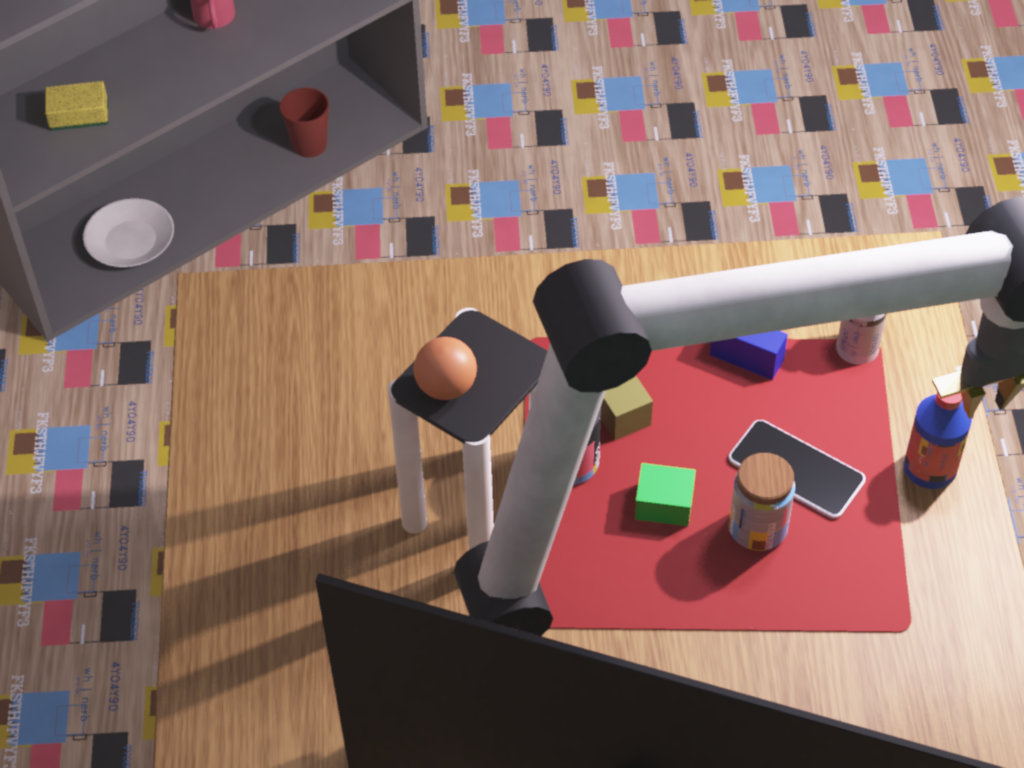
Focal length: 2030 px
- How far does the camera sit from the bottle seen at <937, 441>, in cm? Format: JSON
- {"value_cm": 234}
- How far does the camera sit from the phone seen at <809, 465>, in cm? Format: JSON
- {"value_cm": 243}
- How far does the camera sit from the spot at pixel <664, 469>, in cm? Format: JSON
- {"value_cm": 239}
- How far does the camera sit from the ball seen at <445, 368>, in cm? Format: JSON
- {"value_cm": 213}
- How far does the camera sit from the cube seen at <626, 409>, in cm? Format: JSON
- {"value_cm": 243}
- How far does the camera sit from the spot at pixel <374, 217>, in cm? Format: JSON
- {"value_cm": 358}
